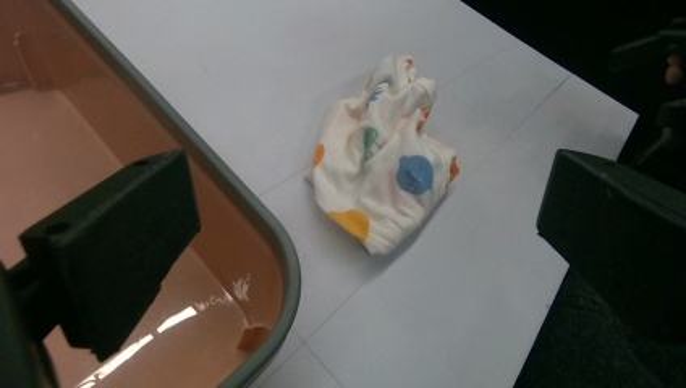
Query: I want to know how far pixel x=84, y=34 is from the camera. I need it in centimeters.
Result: 17.3 centimeters
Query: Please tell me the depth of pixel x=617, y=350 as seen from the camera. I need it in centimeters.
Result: 23.8 centimeters
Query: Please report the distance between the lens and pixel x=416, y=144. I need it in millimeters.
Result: 246 millimeters
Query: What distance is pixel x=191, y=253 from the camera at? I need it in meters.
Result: 0.203 meters
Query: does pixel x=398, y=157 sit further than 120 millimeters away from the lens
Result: yes
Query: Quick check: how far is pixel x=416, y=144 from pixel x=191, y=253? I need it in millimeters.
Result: 161 millimeters
